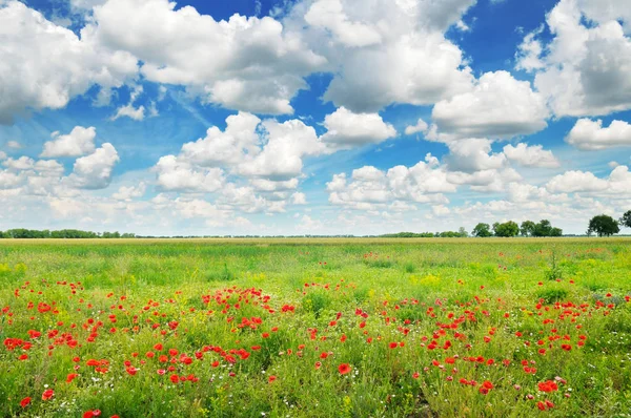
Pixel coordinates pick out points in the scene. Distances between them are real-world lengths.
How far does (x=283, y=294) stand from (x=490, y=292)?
17.8ft

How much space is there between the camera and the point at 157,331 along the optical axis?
6.56 m

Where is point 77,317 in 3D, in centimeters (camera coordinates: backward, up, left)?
(-814, -218, 478)

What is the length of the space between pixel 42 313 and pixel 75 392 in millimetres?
4226

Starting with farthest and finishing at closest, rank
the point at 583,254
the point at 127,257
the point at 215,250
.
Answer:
the point at 215,250
the point at 583,254
the point at 127,257

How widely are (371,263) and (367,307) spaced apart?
40.7 feet

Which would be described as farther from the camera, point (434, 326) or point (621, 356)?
point (434, 326)

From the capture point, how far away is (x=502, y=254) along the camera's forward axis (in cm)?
2403

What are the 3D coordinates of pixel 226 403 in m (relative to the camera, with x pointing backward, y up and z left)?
(-4.60, -2.21, 1.01)

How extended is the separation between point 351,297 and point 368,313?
1.34 meters

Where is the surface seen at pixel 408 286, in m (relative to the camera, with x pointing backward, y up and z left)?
(-11.90, -2.27, -2.73)

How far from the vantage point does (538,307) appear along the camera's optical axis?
8.75 meters

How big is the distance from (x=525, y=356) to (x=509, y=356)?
38 centimetres

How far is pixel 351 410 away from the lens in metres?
4.50

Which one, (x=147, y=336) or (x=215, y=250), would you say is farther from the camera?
(x=215, y=250)

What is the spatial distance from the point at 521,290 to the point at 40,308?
11.6 meters

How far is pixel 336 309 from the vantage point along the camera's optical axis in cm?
890

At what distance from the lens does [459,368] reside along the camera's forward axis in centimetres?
523

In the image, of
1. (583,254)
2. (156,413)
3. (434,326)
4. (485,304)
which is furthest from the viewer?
(583,254)

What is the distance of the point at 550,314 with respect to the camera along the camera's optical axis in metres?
7.68

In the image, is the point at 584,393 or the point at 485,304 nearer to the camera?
the point at 584,393

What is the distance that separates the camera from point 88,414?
3.47m

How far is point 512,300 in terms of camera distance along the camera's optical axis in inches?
368
